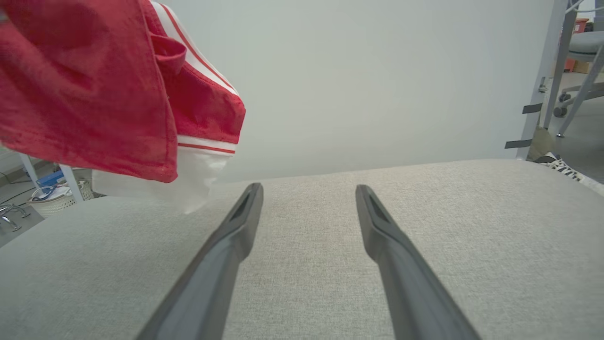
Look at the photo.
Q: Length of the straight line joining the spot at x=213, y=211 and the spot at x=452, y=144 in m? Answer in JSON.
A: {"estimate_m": 0.604}
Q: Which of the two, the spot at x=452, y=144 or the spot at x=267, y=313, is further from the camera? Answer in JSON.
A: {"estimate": "spot at x=452, y=144"}
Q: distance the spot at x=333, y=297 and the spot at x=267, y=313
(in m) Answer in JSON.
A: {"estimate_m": 0.064}
